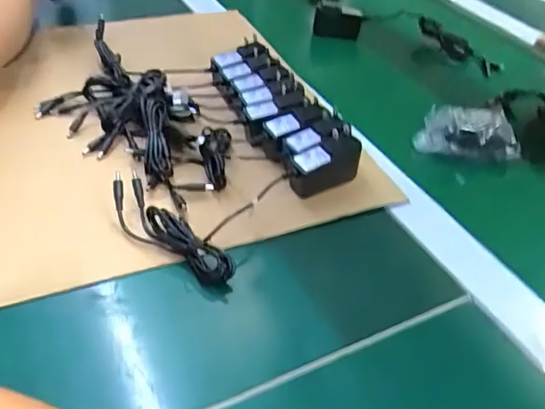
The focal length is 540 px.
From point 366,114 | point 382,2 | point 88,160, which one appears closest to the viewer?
point 88,160

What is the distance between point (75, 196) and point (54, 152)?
52mm

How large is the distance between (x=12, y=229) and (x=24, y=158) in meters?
0.074

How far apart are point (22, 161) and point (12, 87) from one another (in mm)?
116

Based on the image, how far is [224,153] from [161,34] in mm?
312

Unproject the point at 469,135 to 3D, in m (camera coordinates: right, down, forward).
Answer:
(0.215, -0.076, 0.591)

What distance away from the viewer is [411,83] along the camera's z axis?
2.878 feet

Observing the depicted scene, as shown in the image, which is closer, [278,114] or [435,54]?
[278,114]

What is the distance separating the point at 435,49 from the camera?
0.838 metres

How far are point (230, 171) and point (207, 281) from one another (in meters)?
0.147

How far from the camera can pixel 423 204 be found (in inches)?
20.58

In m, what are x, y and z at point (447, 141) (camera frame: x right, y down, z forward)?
(0.191, -0.069, 0.592)

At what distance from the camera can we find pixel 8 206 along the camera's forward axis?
21.66 inches

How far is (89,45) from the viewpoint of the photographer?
69.5 cm

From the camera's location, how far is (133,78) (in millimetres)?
629

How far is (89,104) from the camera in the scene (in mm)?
601

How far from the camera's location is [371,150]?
546 millimetres

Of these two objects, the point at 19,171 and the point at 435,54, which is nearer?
the point at 19,171

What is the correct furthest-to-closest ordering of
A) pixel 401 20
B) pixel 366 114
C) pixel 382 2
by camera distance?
1. pixel 382 2
2. pixel 366 114
3. pixel 401 20

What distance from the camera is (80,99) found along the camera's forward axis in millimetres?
605

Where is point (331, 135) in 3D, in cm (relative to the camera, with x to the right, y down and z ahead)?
(5.5, -6.5, 51.0)

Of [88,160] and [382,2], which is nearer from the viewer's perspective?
[88,160]

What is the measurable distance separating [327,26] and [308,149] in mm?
371
